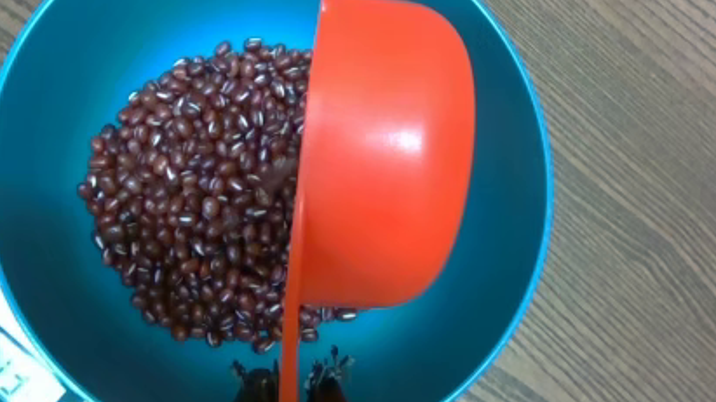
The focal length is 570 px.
Prompt: What's the z-distance of the spot at pixel 260,26 from the camera? A rough figure will do. Tell me briefly.
Response: Roughly 9 inches from the viewpoint.

Prompt: I want the one farther from the camera, the spot at pixel 668,134 or the spot at pixel 492,350. Tell me briefly.
Response: Looks like the spot at pixel 668,134.

Prompt: Which is nearer in depth, the spot at pixel 622,185 or the spot at pixel 54,201? Answer in a sentence.
Response: The spot at pixel 54,201 is nearer the lens.

Prompt: Quick check: how far is the spot at pixel 159,211 from the spot at pixel 668,134? A rough figure will do. Answer in a sentence.
Response: My estimate is 11 inches.

Prompt: camera to the spot at pixel 499,101 distance pls
A rough figure will do. Tell me briefly.
Response: Close to 8 inches.

Prompt: Estimate the camera's range to the spot at pixel 159,211. A rough figure will do. Tell me briefly.
Response: Around 8 inches.

Prompt: Based on this photo, what's the distance between the spot at pixel 499,101 and the spot at pixel 260,26? A rough figure will do. Tell me briefly.
Response: Estimated: 4 inches.

